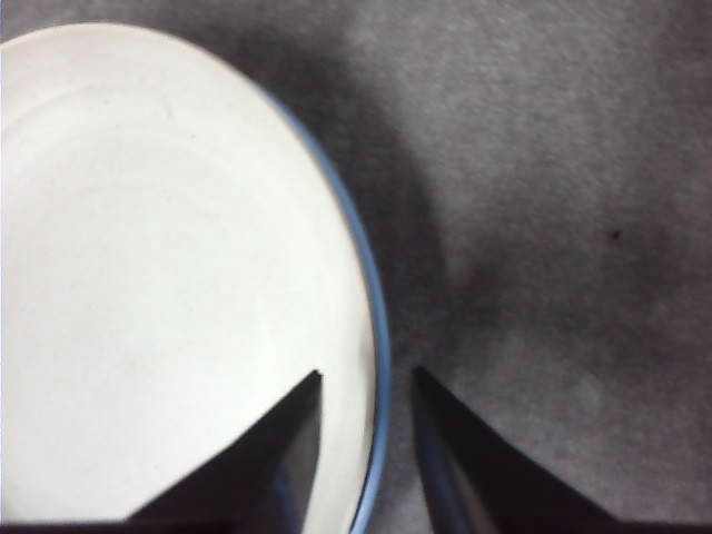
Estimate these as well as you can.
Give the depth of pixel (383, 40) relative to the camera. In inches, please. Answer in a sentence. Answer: The z-distance from the camera to pixel (383, 40) is 6.3 in.
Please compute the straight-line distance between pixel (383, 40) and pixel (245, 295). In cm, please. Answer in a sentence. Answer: The 3D distance between pixel (383, 40) and pixel (245, 295) comes to 9.1 cm.
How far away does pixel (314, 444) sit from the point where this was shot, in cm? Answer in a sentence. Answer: Pixel (314, 444) appears at a camera distance of 10.9 cm.
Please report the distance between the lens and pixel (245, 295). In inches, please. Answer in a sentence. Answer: The camera sees pixel (245, 295) at a depth of 6.2 in.
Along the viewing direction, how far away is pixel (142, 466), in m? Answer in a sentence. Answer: In camera coordinates, pixel (142, 466) has a depth of 0.168 m.
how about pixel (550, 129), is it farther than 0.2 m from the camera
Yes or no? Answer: no
